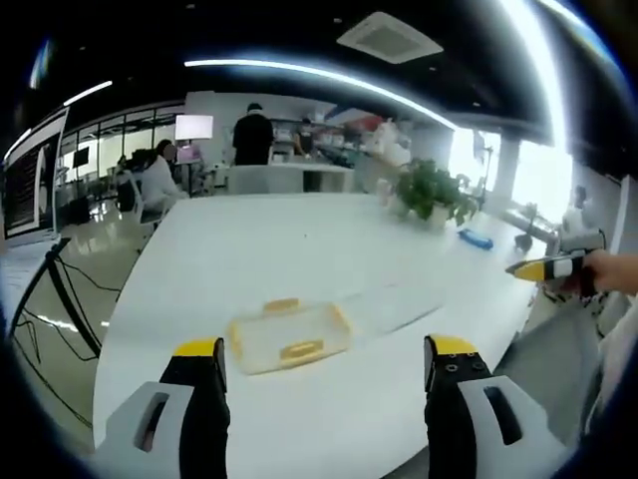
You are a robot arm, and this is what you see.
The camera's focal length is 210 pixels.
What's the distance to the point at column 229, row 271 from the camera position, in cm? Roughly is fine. 42 cm
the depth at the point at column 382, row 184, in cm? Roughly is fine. 108 cm
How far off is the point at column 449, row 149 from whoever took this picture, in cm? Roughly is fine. 434 cm
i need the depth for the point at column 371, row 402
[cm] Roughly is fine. 20 cm
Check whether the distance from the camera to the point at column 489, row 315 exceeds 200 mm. yep
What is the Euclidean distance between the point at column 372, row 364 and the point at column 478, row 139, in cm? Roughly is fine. 235 cm
